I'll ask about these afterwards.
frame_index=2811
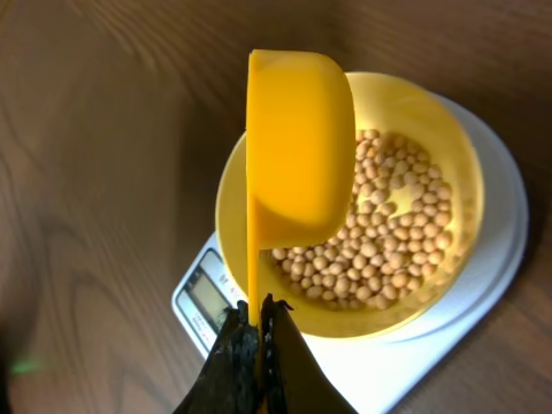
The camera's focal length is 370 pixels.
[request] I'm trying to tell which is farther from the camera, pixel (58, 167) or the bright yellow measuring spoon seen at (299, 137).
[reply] Pixel (58, 167) is more distant.
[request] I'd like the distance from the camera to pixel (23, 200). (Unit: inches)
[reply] It's roughly 18.0 inches from the lens.
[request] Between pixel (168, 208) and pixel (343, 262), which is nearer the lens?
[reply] Pixel (343, 262) is closest.
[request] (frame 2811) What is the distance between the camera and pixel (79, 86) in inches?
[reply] 17.9 inches, roughly.
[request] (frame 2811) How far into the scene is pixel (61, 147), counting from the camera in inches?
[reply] About 17.4 inches from the camera.
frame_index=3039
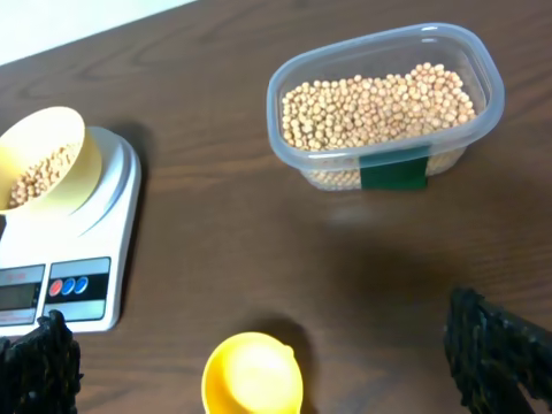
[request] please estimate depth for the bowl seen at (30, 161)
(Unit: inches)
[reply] Roughly 14.4 inches.
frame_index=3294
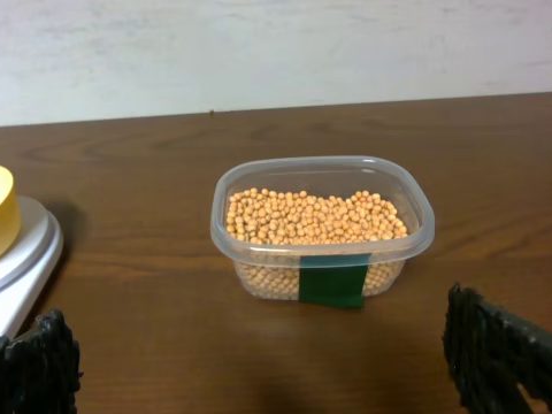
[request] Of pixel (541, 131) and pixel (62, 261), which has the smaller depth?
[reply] I'd say pixel (62, 261).
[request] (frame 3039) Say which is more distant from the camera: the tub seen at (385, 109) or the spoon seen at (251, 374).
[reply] The tub, I'd say.
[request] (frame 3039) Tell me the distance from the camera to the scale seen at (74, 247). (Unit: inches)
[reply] Roughly 13.2 inches from the viewpoint.
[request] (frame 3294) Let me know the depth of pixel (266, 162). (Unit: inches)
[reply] 12.9 inches, roughly.
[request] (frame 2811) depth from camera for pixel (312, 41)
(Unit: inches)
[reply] Roughly 11.7 inches from the viewpoint.
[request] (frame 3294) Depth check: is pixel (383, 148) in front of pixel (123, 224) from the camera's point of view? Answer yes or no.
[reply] No
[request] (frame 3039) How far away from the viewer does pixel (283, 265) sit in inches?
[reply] It's about 12.0 inches away.
